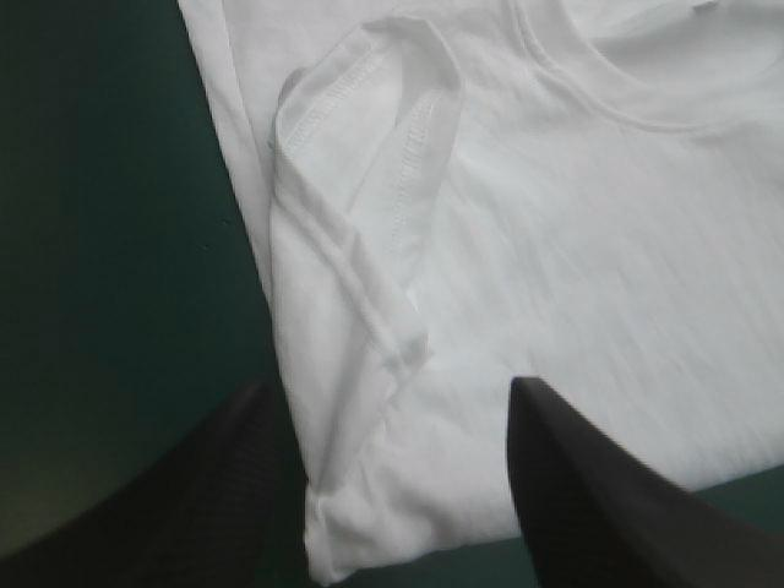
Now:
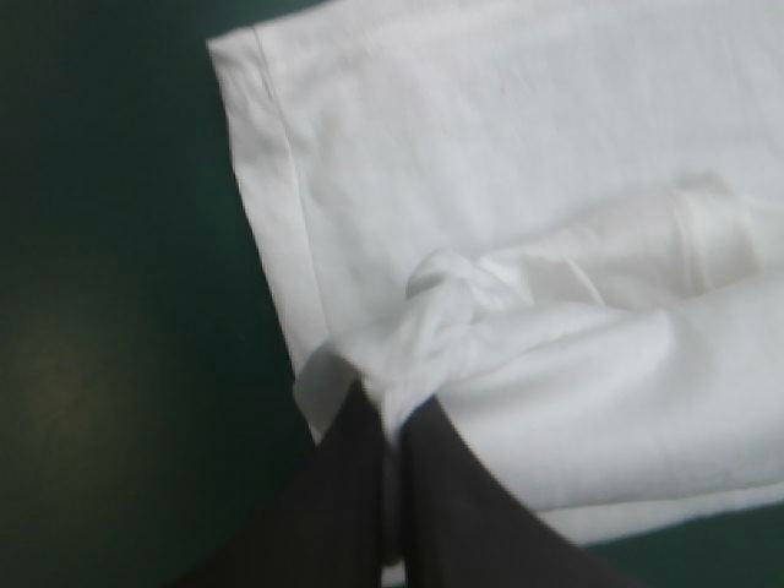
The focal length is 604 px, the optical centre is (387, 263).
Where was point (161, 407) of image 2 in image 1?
[127, 306]
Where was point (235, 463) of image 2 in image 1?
[192, 353]
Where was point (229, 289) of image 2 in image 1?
[188, 209]
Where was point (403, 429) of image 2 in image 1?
on the gripper
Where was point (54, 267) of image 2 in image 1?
[44, 195]
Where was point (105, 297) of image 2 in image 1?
[85, 217]
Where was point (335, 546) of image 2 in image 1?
on the gripper
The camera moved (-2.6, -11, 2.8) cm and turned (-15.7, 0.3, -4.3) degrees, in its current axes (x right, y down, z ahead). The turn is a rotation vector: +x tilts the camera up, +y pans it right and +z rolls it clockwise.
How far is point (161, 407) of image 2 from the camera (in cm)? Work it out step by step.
Same point in image 1: (127, 306)
Lens distortion: small
Corrected for the turn = (127, 306) rotated by (15.7, -0.3, 4.3) degrees = (121, 118)
Shift in y = 118 - 407 = -289 px
Pixels from centre = 118 - 263 = -145 px
Depth = (focal length · move down - pixels from centre · move ahead) / shift = (604 · (-11) - (-145) · 2.8) / (-289) = (-6644 - (-406)) / (-289) = -6238 / (-289) = 21.6 cm
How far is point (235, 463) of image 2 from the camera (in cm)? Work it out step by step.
Same point in image 1: (192, 353)
Lens distortion: small
Corrected for the turn = (192, 353) rotated by (15.7, -0.3, 4.3) degrees = (188, 172)
Shift in y = 172 - 463 = -291 px
Pixels from centre = 172 - 263 = -91 px
Depth = (focal length · move down - pixels from centre · move ahead) / shift = (604 · (-11) - (-91) · 2.8) / (-291) = (-6644 - (-254.8)) / (-291) = -6389.2 / (-291) = 22.0 cm
